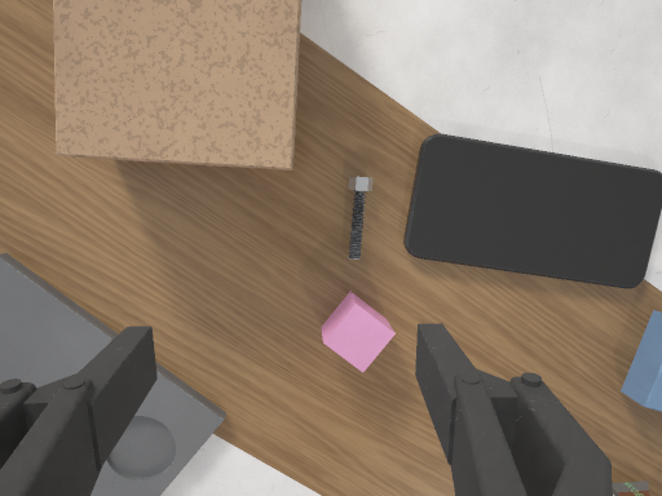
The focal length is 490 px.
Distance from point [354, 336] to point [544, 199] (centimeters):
14.3 cm
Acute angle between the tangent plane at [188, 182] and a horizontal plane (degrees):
0 deg
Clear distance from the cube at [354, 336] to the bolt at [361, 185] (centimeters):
2.2 cm
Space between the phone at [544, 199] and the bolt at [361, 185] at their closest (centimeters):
2.5 cm
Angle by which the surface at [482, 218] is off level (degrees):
0 deg
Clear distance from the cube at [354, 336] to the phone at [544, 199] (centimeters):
4.1 cm
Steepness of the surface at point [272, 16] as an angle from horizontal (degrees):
0 deg
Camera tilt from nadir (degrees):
9 deg
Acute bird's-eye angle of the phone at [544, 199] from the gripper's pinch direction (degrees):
9 deg
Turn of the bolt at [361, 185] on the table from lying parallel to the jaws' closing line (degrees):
85 deg
